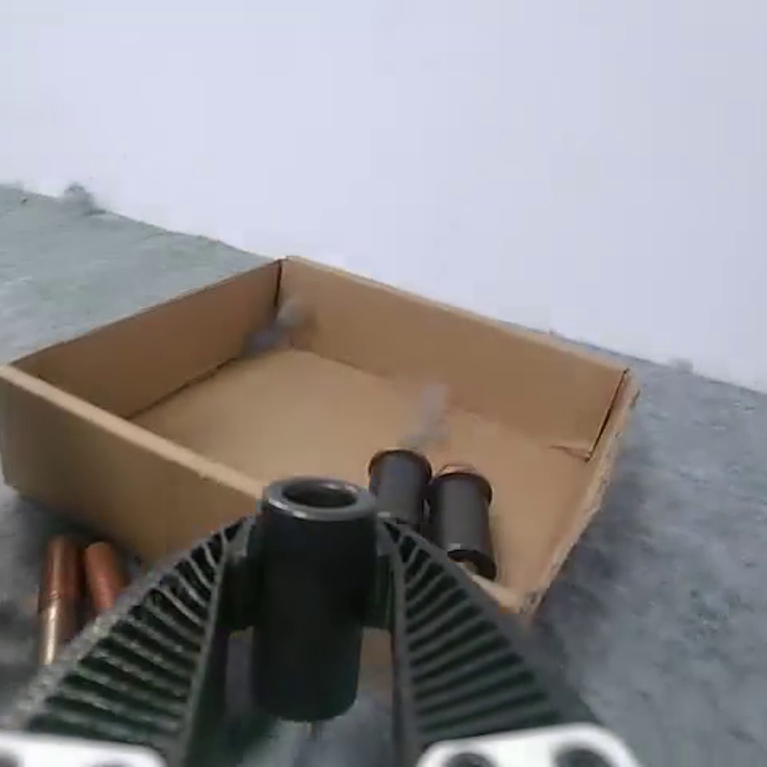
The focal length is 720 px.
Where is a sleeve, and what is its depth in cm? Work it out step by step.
Pixel: (315, 593)
Endpoints: (292, 719), (314, 478)
Size in the image = sqrt((314 - 292)**2 + (719 - 478)**2) = 242 px
Actual size ~ 3.8 cm
Distance = focal length * actual size / size in the image = 720 * 3.8 / 242 = 11.3 cm
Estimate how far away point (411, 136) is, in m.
0.400
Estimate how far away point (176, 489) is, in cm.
18.2
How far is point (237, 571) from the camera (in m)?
0.111
